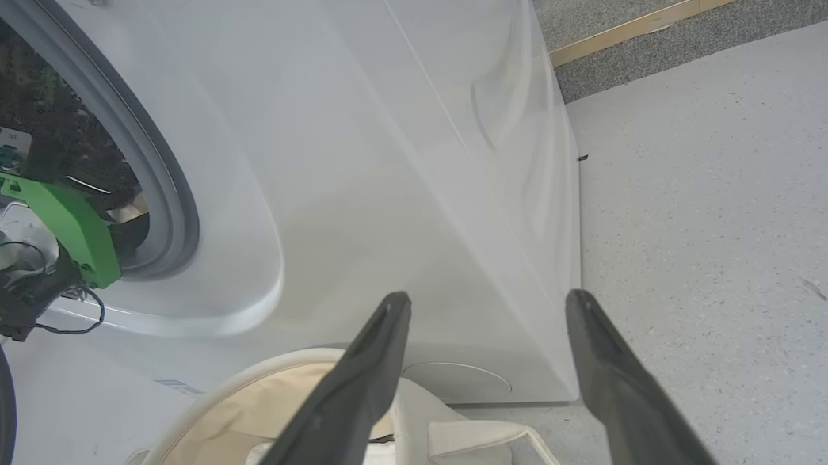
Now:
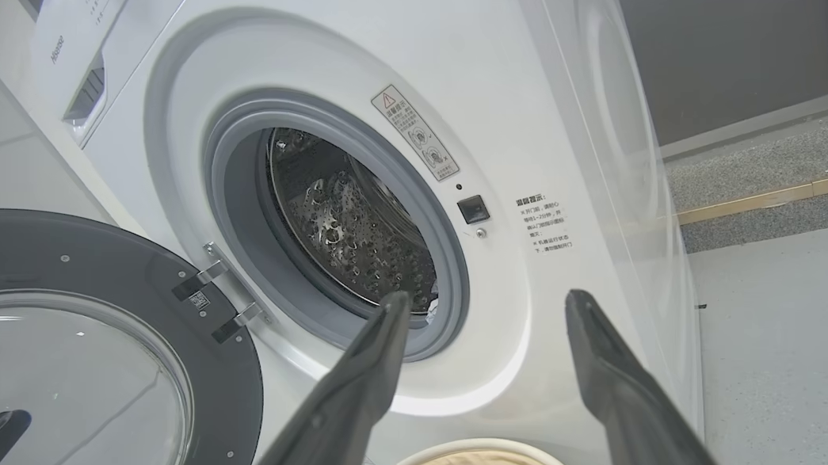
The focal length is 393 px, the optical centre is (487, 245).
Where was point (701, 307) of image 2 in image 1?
[581, 159]
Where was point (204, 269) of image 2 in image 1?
out of view
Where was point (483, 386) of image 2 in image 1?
[272, 290]
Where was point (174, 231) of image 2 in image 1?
out of view
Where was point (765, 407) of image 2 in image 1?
[646, 255]
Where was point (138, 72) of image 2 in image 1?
out of view
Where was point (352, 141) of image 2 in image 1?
out of view
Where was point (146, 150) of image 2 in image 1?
out of view
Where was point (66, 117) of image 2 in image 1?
out of view
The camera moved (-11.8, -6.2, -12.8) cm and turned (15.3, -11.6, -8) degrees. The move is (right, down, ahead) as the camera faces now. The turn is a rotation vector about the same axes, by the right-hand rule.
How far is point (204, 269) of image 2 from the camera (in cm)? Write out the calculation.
Same point in image 1: out of view, so can't triangulate
Depth by eye ≈ 52.1 cm
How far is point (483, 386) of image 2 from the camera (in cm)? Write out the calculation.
Same point in image 1: (272, 290)
Lens distortion: small
Corrected for the turn = (272, 290) rotated by (-15.3, 11.6, 8) degrees = (347, 368)
Parallax in x = 347 − 483 = -136 px
Pixels from centre = 347 − 487 = -140 px
Depth = (focal length × move right − pixels from centre × move ahead) ÷ parallax = (393 × (-11.8) − (-140) × (-12.8)) ÷ (-136) = (-4637.4 − 1792) ÷ (-136) = -6429.4 ÷ (-136) = 47.3 cm
